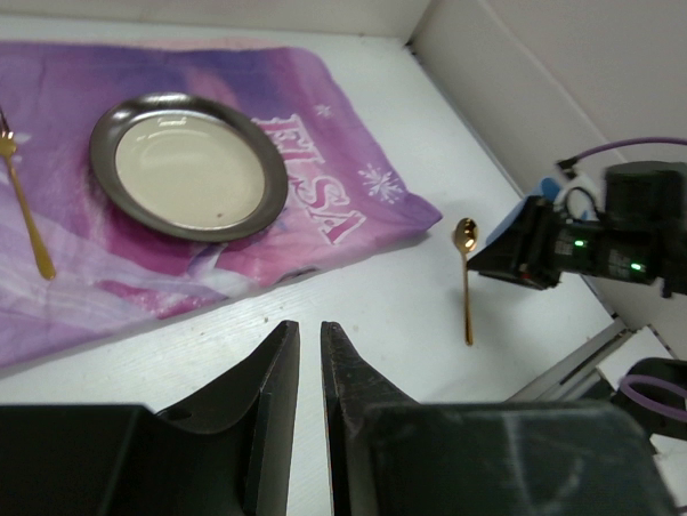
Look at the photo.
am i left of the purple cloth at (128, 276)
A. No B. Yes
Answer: A
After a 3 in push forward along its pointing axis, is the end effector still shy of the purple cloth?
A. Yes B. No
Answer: A
